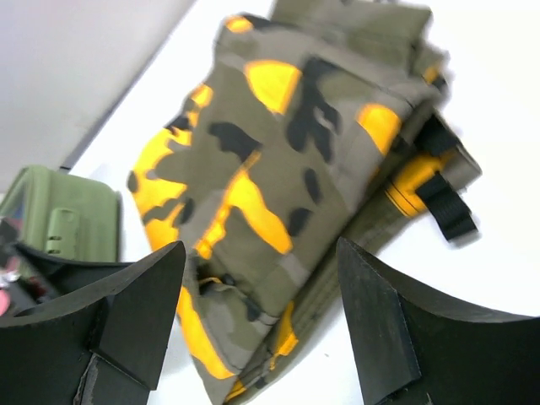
nearest to cam (point <526, 130>|point <25, 69>): point <526, 130>
nearest to cam (point <30, 137>|point <514, 391>): point <514, 391>
nearest to cam (point <345, 83>|point <267, 373>): point <345, 83>
spatial distance point <118, 73> to point <526, 130> (inches): 23.7
point <118, 73> observed depth (inches): 22.8
